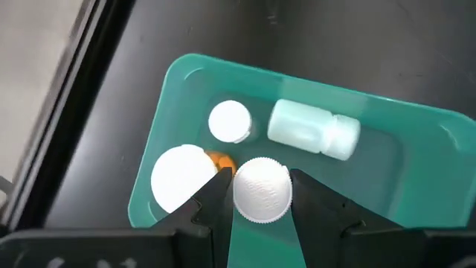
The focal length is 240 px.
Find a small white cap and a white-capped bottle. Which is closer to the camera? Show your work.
Small white cap: at (228, 121), depth ~ 14.9 cm
White-capped bottle: at (261, 189), depth ~ 9.4 cm
Depths: 9.4 < 14.9
Answer: white-capped bottle
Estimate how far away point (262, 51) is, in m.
0.208
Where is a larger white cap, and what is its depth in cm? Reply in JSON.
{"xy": [178, 175], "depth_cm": 14.6}
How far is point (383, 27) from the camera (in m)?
0.186
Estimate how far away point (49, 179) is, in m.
0.249
